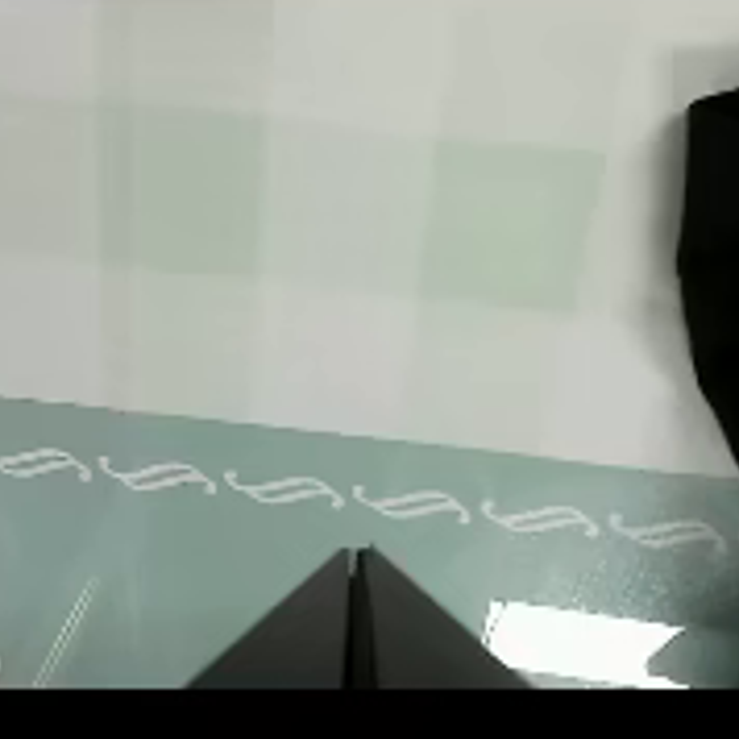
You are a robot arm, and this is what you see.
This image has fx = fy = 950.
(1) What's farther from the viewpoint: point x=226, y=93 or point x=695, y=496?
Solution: Point x=695, y=496.
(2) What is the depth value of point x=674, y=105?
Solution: 23.2 cm.
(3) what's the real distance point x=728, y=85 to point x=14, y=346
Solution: 19.6 cm.
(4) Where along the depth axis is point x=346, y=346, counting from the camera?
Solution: 26.0 cm.
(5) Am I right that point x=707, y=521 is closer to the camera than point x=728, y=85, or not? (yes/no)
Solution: No.
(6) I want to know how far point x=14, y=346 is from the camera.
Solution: 26.2 cm.
